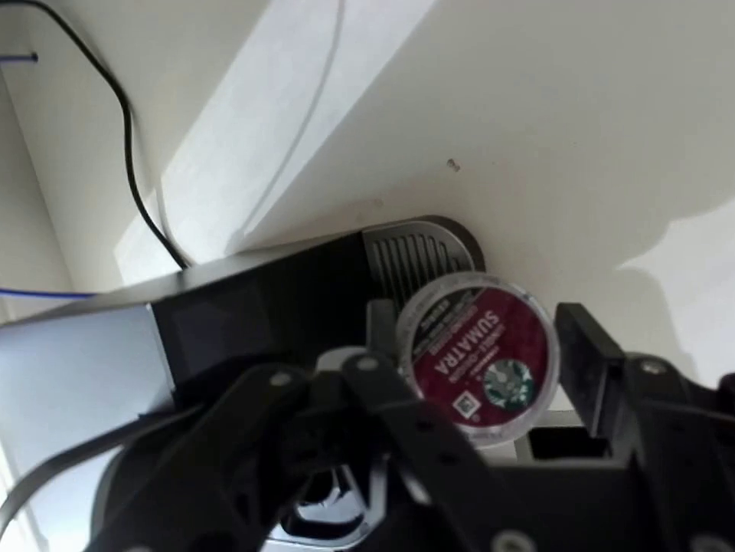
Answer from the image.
Input: Camera distance of pixel (720, 67)? Measure in inches.
Output: ~18.1 inches.
Input: Range to pixel (445, 461)? Measure in inches.
Output: ~3.4 inches.
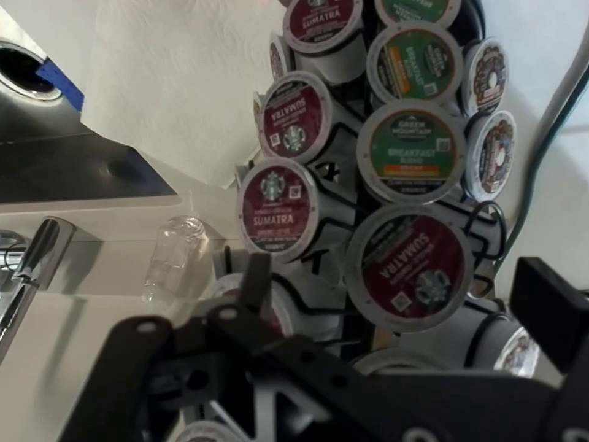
Input: Camera distance of pixel (10, 76)? Measure in inches.
Output: ~27.8 inches.
Input: Range to the red side pod seen at (277, 205)? Measure in inches.
Output: ~7.4 inches.
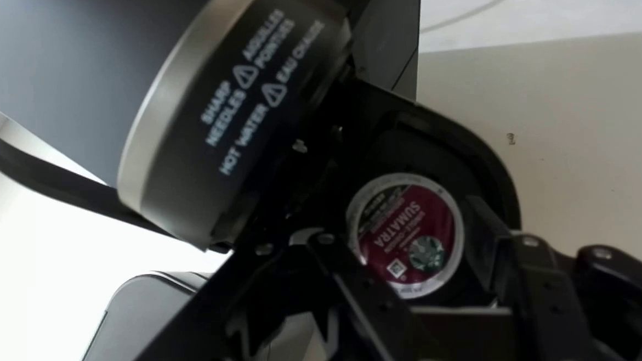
Input: Camera distance of pixel (36, 201)? Measure in inches.
Output: ~25.1 inches.
Input: Range to pixel (114, 66)? Measure in inches.
Output: ~9.1 inches.
